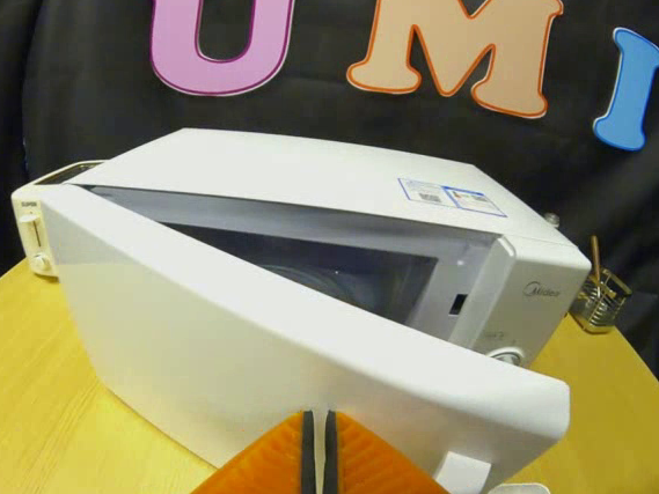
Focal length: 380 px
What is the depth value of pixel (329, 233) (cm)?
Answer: 23.7 centimeters
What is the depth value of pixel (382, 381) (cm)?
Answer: 11.8 centimeters
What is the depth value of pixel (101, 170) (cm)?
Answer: 25.7 centimeters
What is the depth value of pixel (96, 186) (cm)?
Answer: 23.1 centimeters
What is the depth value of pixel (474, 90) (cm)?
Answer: 50.6 centimeters
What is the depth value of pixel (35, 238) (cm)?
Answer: 44.2 centimeters
